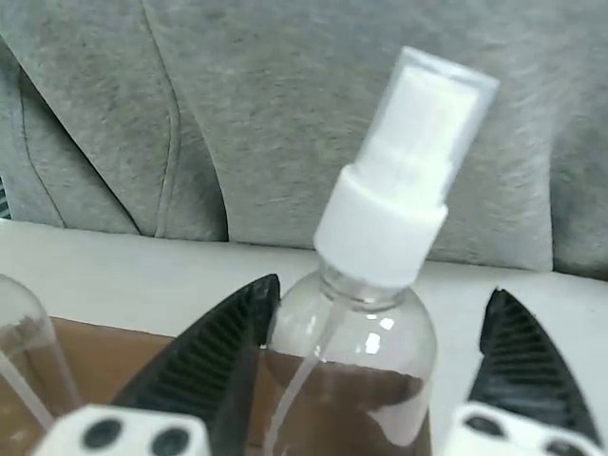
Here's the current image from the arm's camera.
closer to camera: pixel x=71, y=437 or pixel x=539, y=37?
Pixel x=71, y=437.
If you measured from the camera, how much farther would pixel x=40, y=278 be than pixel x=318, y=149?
7 cm.
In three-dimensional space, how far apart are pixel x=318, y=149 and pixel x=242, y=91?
4 cm.
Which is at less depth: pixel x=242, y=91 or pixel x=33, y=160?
Pixel x=242, y=91.
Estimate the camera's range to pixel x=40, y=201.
29 cm.
